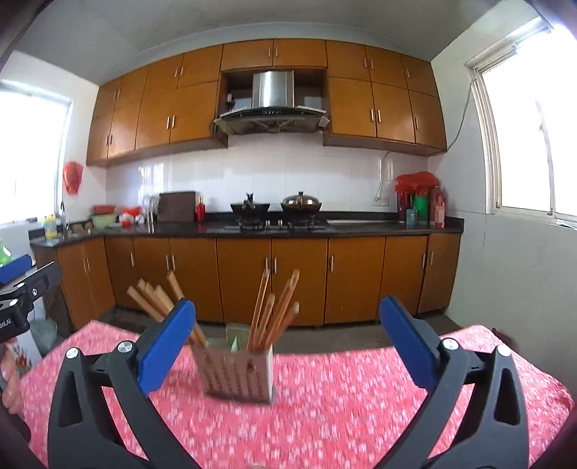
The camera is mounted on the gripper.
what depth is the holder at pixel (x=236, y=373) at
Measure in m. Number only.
0.301
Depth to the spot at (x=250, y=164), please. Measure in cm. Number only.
194.0
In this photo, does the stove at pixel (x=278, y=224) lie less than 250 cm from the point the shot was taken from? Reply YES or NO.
YES.
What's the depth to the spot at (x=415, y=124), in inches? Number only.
59.2
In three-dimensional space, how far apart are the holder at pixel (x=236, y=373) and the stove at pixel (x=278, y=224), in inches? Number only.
54.6
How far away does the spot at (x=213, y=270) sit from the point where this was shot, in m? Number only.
1.492
